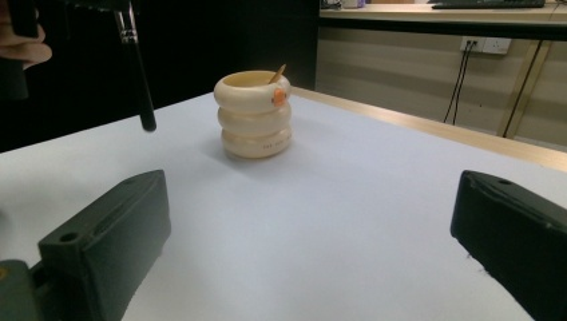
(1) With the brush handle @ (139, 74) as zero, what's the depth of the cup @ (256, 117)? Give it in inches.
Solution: Depth difference is 5.3 inches.
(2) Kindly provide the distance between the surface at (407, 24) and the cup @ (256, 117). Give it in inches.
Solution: About 36.8 inches apart.
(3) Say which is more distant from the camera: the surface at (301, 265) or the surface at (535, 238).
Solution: Looks like the surface at (301, 265).
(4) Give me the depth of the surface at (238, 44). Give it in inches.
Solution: Close to 43.9 inches.
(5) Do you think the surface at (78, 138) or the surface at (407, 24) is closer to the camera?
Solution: The surface at (78, 138), by the look of it.
